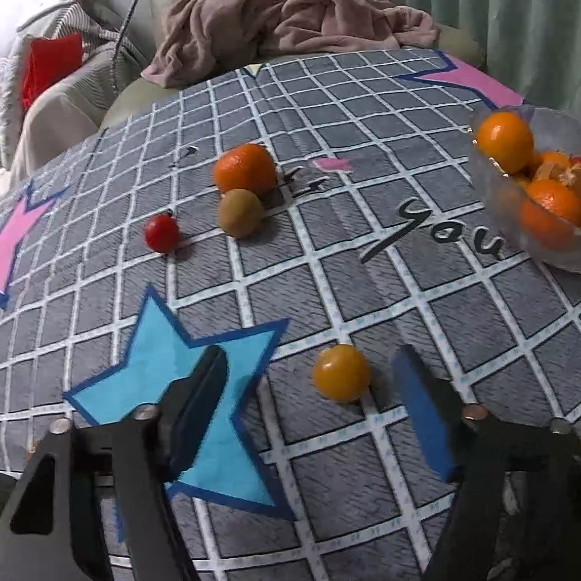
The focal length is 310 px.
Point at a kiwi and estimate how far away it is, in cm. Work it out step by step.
Pixel: (241, 212)
Endpoints: (224, 194), (254, 232)
Apparent span = √((254 - 224)² + (232 - 194)²) = 48 px
Actual span ≈ 2.7 cm
Distance from the camera = focal length · actual span / apparent span = 310 · 2.7 / 48 = 17.4 cm
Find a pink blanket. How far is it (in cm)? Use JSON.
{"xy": [297, 19], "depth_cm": 54.9}
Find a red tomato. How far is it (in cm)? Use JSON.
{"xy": [161, 233], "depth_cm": 16.6}
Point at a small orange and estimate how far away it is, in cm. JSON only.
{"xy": [340, 373], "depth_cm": 10.7}
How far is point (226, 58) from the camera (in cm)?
60.0
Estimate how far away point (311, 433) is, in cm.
10.9
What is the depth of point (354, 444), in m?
0.105
